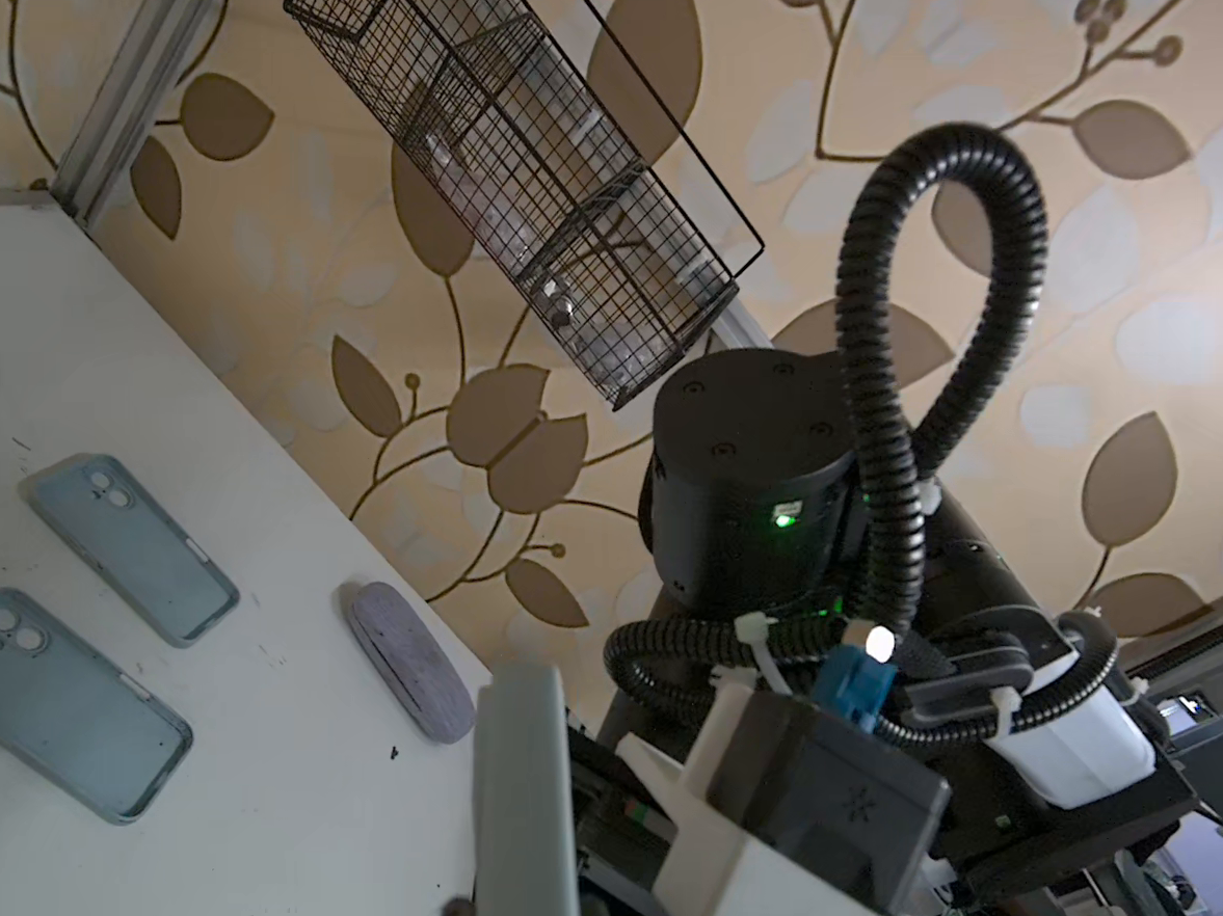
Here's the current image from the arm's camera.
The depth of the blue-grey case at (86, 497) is 51.2cm.
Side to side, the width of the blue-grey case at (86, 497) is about 6.9cm.
